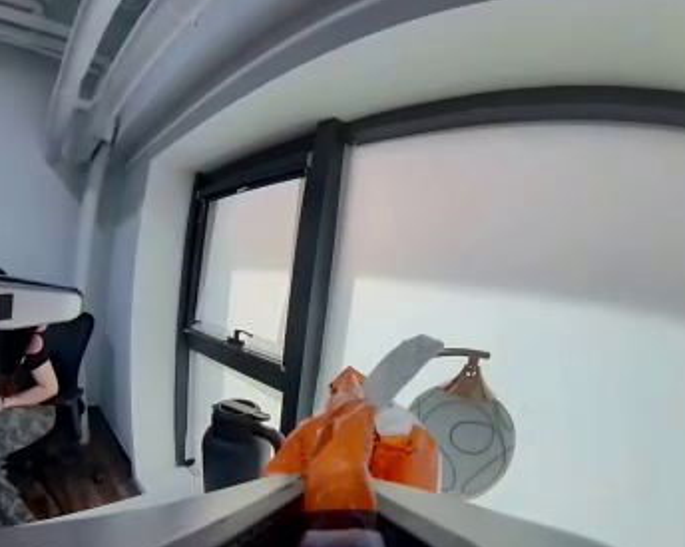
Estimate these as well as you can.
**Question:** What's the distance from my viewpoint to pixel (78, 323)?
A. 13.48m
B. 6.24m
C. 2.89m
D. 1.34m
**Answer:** D

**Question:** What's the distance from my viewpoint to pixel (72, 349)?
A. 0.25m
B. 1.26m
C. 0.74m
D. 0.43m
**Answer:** B

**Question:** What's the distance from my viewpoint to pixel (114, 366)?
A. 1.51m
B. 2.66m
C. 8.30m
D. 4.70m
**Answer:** A

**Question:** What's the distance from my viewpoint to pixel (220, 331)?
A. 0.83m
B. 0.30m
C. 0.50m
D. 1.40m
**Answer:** D

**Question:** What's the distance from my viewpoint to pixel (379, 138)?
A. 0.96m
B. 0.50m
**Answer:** A

